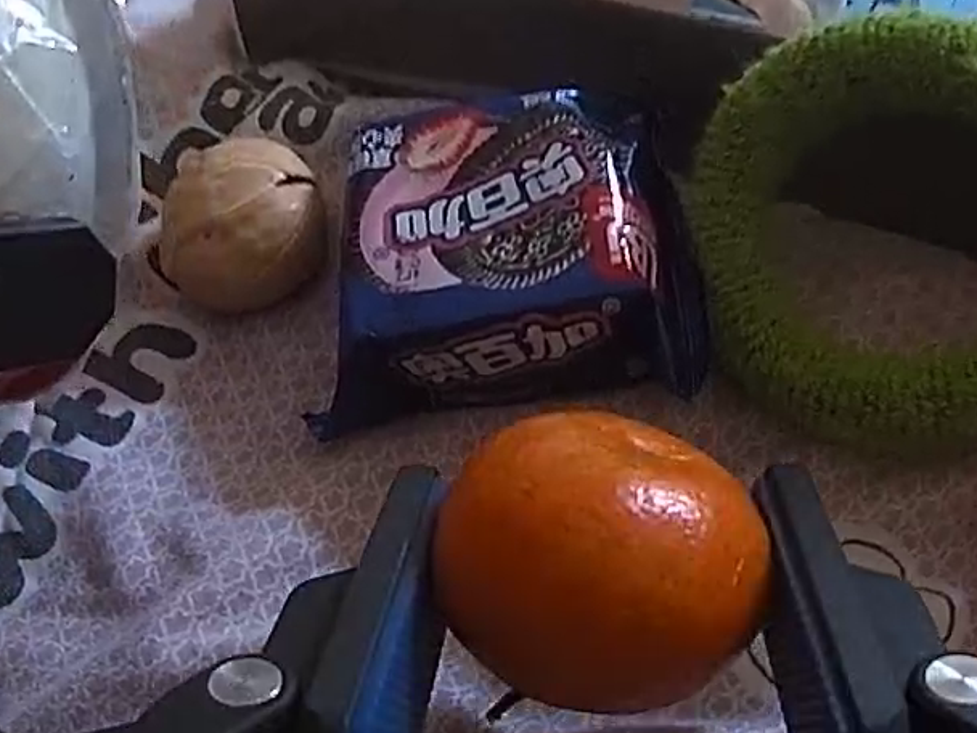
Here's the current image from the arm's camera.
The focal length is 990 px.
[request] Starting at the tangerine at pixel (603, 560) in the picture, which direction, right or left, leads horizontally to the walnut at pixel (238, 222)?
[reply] left
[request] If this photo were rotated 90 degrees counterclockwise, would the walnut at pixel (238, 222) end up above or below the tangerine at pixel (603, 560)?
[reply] below
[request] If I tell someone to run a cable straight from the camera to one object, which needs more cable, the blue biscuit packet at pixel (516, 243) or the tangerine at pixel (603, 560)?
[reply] the blue biscuit packet
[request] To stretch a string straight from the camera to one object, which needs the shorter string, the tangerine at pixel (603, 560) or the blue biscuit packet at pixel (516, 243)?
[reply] the tangerine
